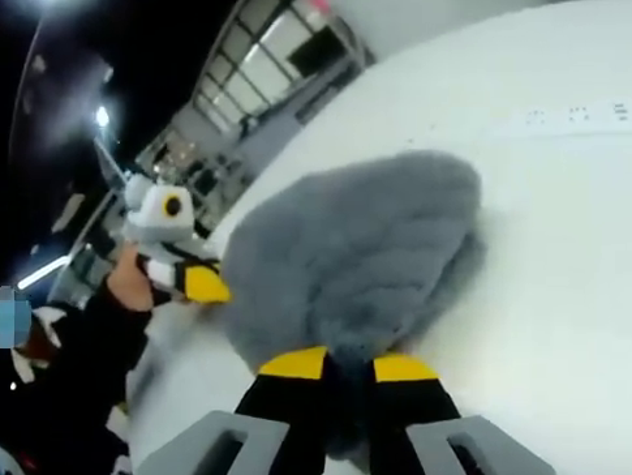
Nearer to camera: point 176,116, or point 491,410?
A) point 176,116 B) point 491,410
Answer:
B
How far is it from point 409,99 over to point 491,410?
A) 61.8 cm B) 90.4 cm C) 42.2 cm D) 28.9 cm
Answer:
C
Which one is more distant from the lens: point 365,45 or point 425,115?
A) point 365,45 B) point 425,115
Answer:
A
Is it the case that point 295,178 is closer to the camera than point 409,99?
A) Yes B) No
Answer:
B
